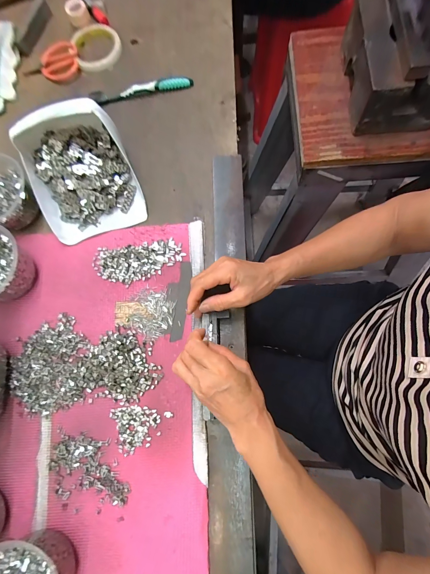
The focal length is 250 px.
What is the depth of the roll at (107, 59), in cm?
48.5
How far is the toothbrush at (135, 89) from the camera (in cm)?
45.7
